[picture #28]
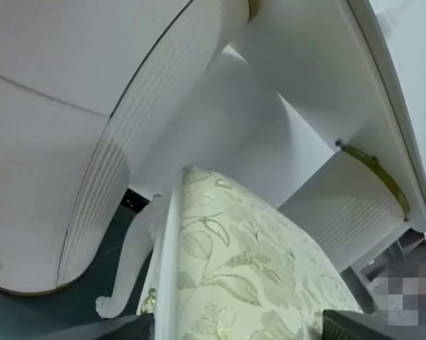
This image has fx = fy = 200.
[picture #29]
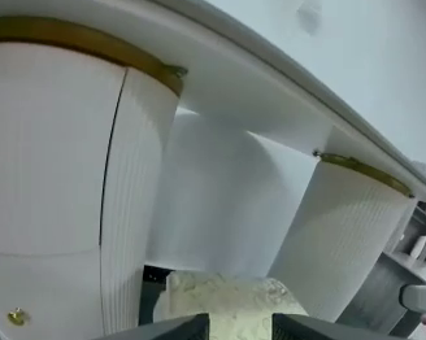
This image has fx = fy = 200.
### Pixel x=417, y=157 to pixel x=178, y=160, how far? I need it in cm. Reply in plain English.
The distance from pixel x=417, y=157 to pixel x=178, y=160 is 176.2 centimetres.

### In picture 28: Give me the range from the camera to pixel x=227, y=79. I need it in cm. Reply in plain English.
The distance from the camera to pixel x=227, y=79 is 68.5 centimetres.

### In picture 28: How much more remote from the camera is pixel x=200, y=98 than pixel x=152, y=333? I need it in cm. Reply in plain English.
From the viewpoint, pixel x=200, y=98 is farther than pixel x=152, y=333 by approximately 65.5 centimetres.

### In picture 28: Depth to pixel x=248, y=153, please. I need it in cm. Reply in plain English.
The distance between the lens and pixel x=248, y=153 is 78.4 centimetres.

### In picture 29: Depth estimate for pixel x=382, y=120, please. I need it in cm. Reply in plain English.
Looking through the camera, pixel x=382, y=120 is about 100.1 centimetres away.

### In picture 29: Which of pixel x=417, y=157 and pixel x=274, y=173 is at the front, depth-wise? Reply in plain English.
For pixel x=417, y=157 versus pixel x=274, y=173, closer to the camera is pixel x=274, y=173.

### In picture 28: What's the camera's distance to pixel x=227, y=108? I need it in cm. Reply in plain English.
Pixel x=227, y=108 is at a depth of 72.5 centimetres.

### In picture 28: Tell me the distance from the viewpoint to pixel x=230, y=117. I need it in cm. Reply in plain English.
The distance from the camera to pixel x=230, y=117 is 74.0 centimetres.

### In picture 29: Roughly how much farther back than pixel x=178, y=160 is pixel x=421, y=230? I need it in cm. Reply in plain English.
The depth offset of pixel x=421, y=230 relative to pixel x=178, y=160 is 26.2 centimetres.

